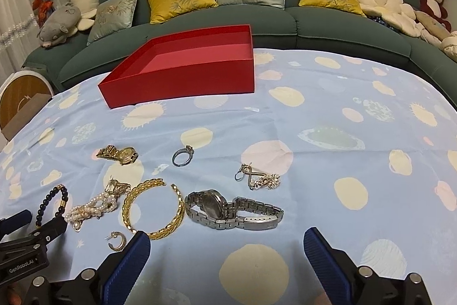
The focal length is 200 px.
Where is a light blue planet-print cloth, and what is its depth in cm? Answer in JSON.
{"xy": [340, 156], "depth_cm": 17.4}
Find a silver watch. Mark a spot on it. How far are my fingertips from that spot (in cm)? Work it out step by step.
Where the fingertips would meet: pixel (226, 228), depth ~ 12.9 cm
Silver watch: pixel (231, 211), depth ~ 14.4 cm
Forward = object depth - fingertip depth = 14.4 - 12.9 = 1.5 cm
Right of the fingertips ~ 0.4 cm
Down from the fingertips ~ -0.9 cm
Straight-line distance = sqrt(forward**2 + right**2 + down**2) = sqrt(1.5**2 + 0.4**2 + (-0.9)**2) = 1.8 cm
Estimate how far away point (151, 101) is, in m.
0.278
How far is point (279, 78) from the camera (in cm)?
27.4
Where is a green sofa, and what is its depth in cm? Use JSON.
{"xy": [291, 25], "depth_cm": 68.3}
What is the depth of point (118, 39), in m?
0.827
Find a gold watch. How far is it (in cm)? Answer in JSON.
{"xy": [119, 154], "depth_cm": 21.4}
